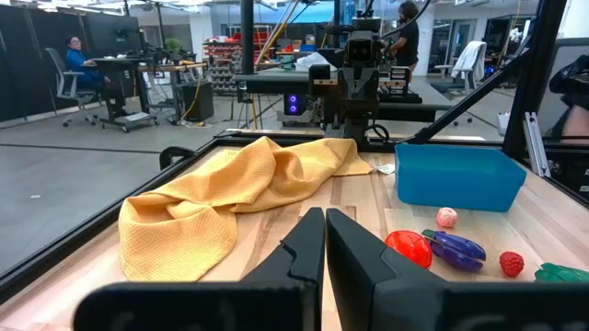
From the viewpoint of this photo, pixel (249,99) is 45.5 inches away.
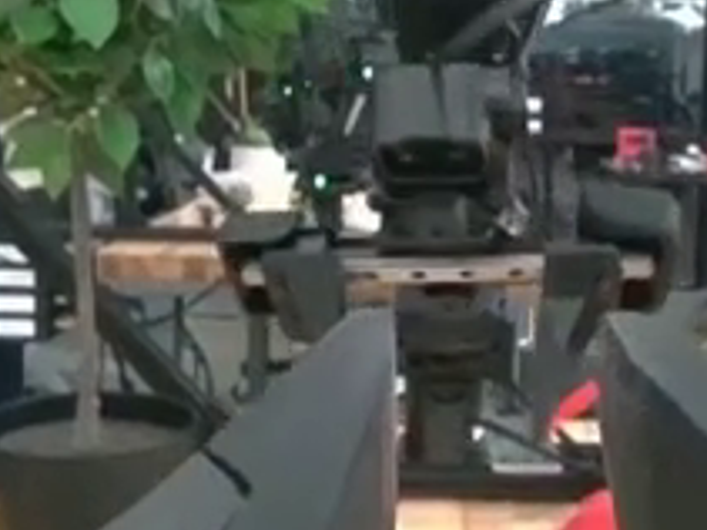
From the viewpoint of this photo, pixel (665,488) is 3.7 inches away.
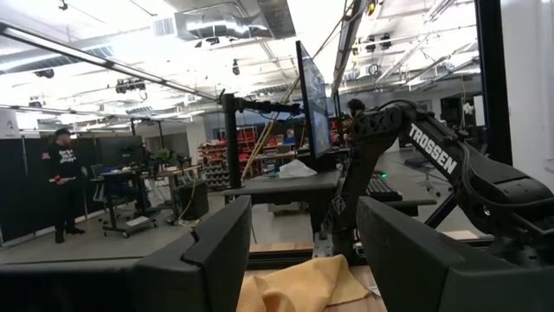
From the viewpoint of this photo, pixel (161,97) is 200.1 inches away.
